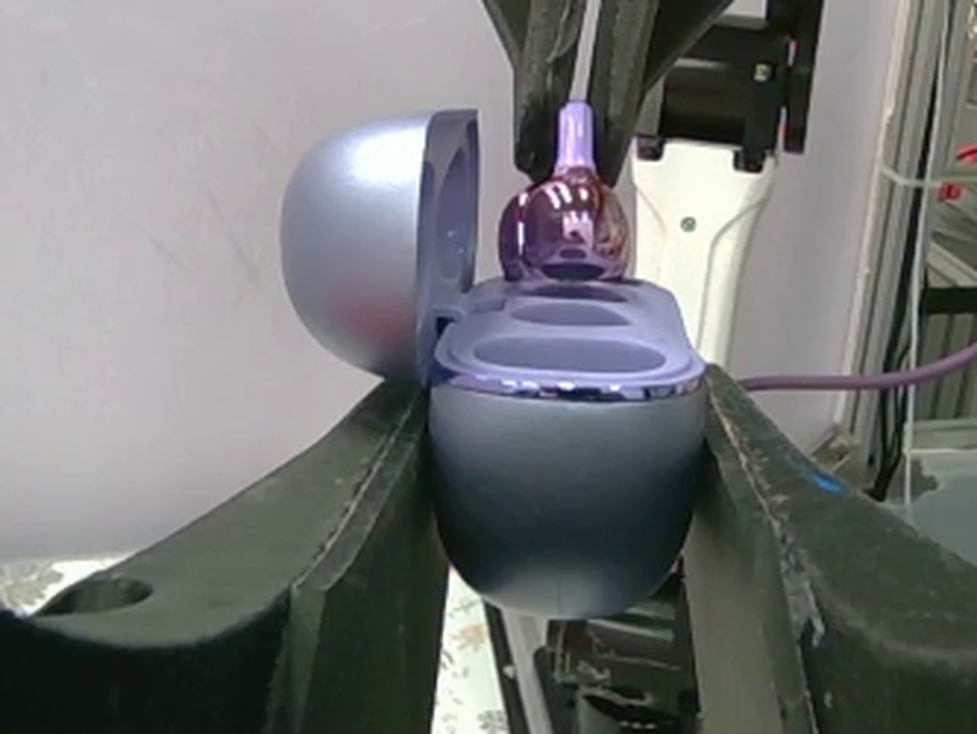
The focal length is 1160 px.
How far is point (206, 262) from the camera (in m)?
0.740
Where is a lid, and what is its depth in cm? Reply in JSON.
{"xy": [382, 195], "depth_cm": 10.5}
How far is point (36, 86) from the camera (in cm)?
68.0
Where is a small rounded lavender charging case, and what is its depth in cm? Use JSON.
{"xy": [564, 386], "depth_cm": 10.4}
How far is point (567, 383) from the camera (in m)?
0.105
